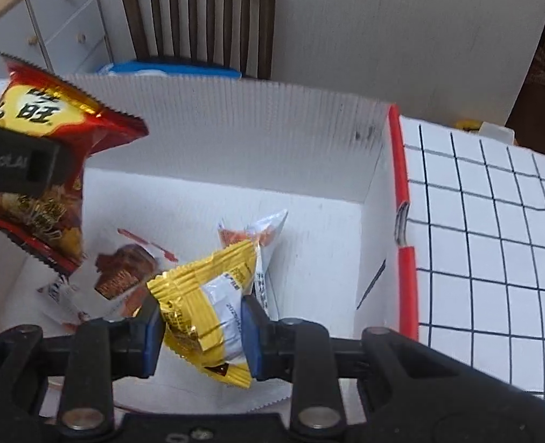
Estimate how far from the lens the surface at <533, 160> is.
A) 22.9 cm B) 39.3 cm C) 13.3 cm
B
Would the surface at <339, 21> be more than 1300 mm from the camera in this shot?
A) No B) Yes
A
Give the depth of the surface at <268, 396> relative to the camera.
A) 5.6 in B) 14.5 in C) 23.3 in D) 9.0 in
D
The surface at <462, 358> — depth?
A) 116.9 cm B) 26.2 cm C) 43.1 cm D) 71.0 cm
B
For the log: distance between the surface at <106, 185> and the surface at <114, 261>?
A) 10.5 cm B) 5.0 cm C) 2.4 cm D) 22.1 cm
A
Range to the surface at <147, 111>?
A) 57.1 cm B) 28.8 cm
B
